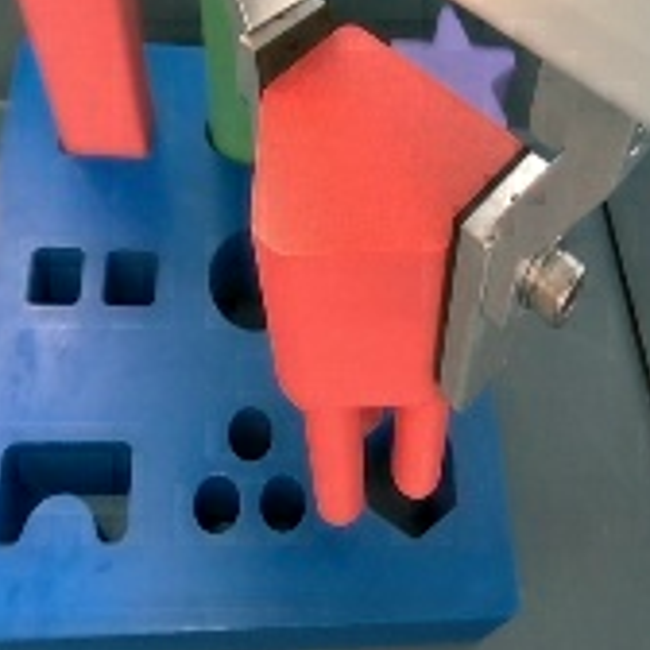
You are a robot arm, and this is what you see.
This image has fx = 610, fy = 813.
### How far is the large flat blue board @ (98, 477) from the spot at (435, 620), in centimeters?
15.3cm or so.

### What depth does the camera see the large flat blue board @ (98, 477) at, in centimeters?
It's roughly 26.9cm from the lens.

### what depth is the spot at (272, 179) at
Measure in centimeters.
It's about 12.1cm away.

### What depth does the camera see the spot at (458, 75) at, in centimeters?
Close to 20.3cm.

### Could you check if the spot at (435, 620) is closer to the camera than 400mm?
yep

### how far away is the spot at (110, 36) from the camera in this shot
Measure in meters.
Its depth is about 0.260m.

